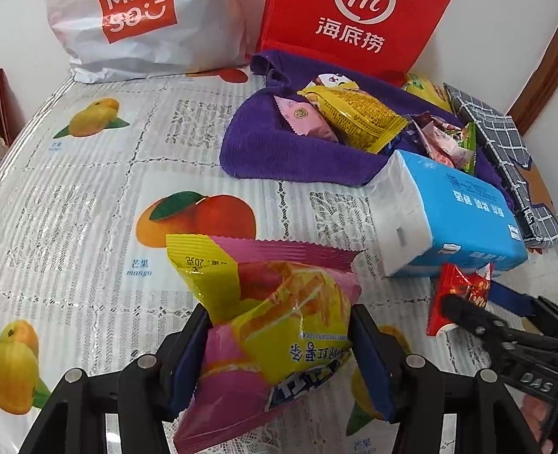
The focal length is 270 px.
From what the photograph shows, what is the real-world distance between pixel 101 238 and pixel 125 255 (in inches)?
0.94

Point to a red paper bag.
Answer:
(354, 8)

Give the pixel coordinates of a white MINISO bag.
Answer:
(137, 13)

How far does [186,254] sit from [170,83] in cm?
26.3

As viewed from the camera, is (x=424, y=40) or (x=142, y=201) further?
(x=424, y=40)

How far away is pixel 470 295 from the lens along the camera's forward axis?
152mm

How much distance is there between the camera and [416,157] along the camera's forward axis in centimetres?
18.1

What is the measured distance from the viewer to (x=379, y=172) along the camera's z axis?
0.692 feet

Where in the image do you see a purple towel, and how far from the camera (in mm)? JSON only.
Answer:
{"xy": [285, 156], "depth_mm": 197}

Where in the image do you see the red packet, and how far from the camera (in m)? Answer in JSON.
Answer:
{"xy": [445, 291], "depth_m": 0.162}

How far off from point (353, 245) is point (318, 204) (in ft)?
0.137

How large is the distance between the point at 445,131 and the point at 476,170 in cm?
7.3

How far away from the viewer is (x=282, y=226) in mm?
188

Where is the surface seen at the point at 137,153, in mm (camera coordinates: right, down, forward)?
(-118, -63, 196)

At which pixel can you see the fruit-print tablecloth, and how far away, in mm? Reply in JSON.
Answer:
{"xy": [81, 217], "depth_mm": 153}

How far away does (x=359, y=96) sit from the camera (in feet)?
0.632

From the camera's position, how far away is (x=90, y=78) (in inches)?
9.47

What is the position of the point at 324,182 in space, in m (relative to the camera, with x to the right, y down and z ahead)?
(0.038, -0.038, 0.223)

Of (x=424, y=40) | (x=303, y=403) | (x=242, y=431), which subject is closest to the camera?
(x=242, y=431)

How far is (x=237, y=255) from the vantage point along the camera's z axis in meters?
0.105

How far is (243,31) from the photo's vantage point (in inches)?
11.56

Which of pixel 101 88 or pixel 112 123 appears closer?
pixel 112 123
